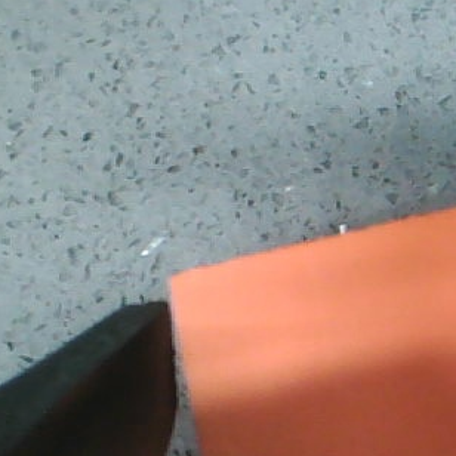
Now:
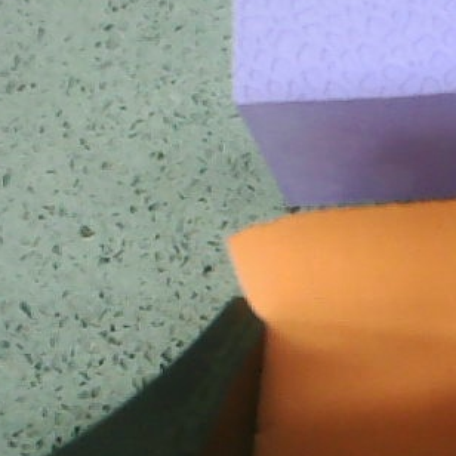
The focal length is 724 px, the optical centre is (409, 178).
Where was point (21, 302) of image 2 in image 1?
out of view
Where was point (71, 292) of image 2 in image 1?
out of view
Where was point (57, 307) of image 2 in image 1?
out of view
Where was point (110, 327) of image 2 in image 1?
out of view
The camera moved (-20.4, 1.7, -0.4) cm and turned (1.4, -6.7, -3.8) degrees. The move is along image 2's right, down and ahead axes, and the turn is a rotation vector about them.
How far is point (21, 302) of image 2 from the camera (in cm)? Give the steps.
In image 1: out of view, so can't triangulate
Depth ~ 17.1 cm
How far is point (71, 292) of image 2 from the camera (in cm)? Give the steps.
In image 1: out of view, so can't triangulate
Depth ~ 17.2 cm
